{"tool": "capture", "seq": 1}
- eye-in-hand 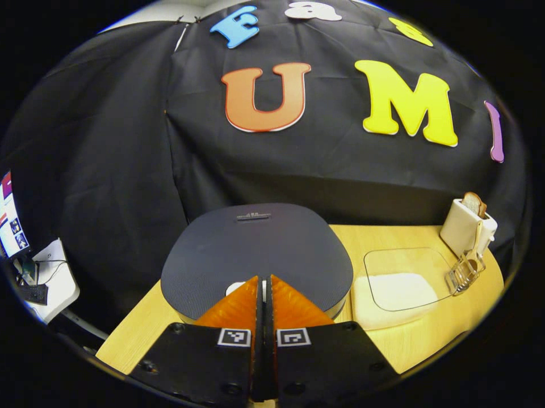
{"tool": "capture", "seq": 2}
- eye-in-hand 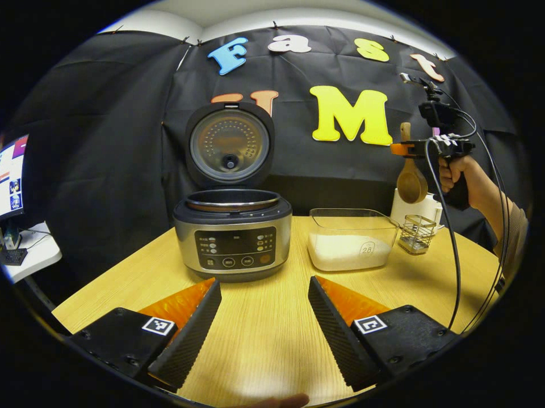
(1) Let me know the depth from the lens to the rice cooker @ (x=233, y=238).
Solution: 23.3 cm.
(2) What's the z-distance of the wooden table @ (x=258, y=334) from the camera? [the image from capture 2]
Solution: 16.4 cm.
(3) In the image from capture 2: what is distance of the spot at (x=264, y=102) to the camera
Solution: 60.7 cm.
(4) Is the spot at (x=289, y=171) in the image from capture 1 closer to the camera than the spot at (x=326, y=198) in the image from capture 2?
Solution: Yep.
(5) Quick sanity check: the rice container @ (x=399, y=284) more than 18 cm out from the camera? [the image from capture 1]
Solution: Yep.
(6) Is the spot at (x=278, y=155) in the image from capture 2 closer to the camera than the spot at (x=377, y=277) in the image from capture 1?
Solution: Nope.
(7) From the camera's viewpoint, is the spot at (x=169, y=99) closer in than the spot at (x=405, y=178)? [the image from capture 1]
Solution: Nope.
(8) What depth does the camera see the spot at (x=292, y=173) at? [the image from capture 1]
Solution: 49.8 cm.
